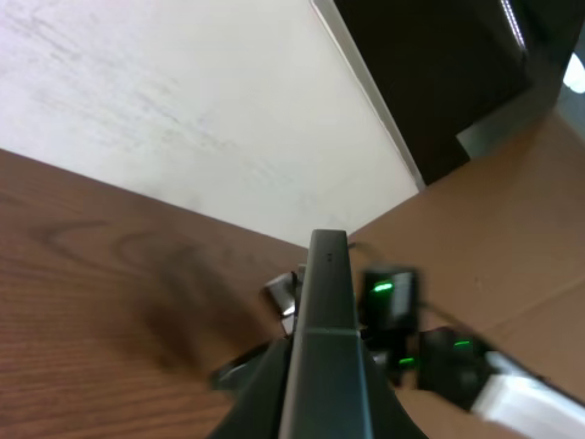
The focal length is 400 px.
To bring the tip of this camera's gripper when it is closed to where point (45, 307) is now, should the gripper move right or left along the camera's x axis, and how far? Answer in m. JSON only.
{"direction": "left", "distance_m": 0.237}

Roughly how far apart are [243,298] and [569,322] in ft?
2.572

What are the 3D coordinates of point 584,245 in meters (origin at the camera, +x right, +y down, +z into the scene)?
(0.716, 0.064, 0.915)

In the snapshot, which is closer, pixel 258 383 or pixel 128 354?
pixel 258 383

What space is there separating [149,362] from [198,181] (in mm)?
295

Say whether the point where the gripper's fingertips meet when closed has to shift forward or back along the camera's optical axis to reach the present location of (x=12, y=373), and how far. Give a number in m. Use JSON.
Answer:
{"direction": "forward", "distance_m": 0.237}

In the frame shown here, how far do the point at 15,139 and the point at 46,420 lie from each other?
0.287 m

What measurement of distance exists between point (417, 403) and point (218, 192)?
77.0cm

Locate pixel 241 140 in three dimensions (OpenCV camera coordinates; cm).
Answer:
(-7.5, -11.9, 60.7)

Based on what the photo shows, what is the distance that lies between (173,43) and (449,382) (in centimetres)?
43.9

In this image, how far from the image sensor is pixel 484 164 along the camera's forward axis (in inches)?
42.17

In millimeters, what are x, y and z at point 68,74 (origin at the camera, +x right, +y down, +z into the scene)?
(-219, -142, 403)

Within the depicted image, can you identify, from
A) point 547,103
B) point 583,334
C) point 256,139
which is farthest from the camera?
point 547,103

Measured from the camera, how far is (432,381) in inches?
14.80

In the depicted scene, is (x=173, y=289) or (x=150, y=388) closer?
(x=150, y=388)

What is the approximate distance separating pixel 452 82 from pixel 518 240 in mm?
458

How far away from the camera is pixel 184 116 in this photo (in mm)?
515

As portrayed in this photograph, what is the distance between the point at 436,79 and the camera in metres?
0.786

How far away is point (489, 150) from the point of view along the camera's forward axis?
1074mm

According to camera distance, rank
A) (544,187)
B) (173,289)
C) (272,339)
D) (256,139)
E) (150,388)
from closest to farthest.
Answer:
(150,388), (173,289), (256,139), (272,339), (544,187)

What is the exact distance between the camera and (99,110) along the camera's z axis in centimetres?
45.5

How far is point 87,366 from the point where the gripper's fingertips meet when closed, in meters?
0.373

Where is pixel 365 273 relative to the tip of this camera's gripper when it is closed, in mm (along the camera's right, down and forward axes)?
(72, 24, 326)

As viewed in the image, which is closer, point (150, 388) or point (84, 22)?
point (84, 22)

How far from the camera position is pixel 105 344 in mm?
420

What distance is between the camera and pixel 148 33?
1.310 ft

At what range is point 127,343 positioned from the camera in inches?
17.50
